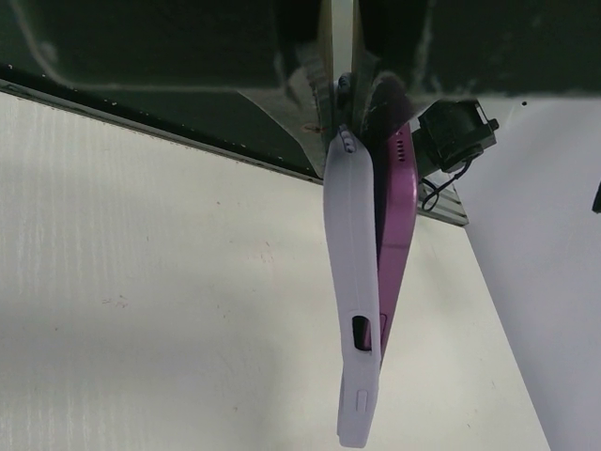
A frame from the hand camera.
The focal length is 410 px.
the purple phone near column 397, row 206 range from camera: 98 mm
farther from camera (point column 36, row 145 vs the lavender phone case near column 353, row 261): Point column 36, row 145
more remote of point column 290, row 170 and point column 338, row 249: Point column 290, row 170
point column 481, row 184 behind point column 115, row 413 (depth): 596 mm
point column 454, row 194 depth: 795 mm
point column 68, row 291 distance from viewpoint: 193 mm
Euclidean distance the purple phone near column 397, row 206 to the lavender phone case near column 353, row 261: 17 mm
